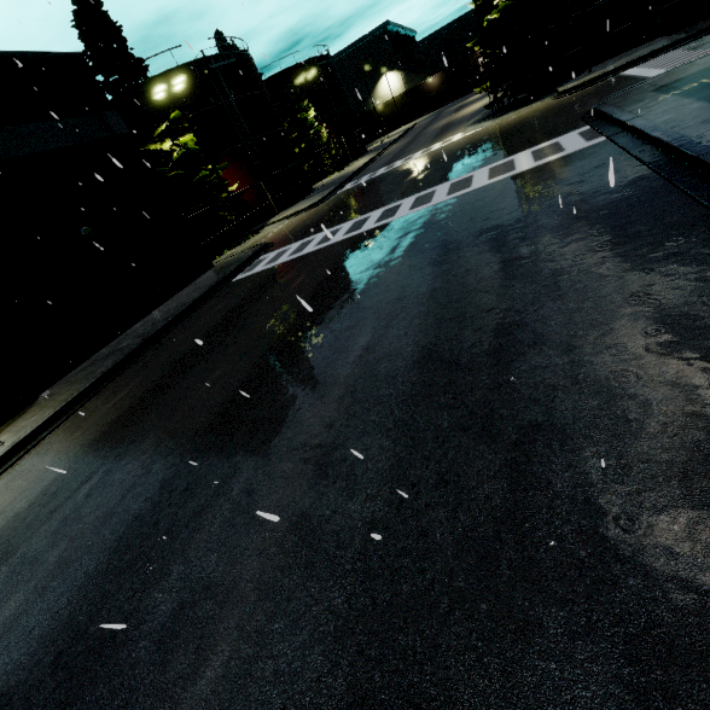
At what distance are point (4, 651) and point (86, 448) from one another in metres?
4.61

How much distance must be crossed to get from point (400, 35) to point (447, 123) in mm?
58733

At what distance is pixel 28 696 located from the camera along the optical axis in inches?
146

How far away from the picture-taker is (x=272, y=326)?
32.2 feet

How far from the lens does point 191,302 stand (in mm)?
15812

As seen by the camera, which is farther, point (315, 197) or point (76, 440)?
point (315, 197)

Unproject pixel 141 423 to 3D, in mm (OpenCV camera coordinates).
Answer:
(-4592, 1463, 8196)

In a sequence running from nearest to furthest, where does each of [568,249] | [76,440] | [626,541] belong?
[626,541]
[568,249]
[76,440]

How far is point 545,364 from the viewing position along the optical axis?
456cm

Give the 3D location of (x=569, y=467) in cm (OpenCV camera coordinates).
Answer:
(185, 97, 338)

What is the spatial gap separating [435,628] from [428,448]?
68.4 inches

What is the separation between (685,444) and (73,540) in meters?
7.52

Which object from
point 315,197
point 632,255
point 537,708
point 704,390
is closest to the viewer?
point 537,708

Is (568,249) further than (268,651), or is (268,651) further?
(568,249)

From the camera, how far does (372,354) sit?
6.46m

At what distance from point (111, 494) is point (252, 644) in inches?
171

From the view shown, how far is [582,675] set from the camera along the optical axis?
2.29 metres

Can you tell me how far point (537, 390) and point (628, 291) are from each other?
2.06 meters

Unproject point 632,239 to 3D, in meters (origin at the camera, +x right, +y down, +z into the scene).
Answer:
(4.24, -1.77, 6.03)

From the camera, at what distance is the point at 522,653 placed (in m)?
2.48

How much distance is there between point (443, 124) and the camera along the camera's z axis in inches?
1519

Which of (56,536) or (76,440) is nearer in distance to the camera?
(56,536)

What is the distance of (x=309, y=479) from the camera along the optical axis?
4.59m
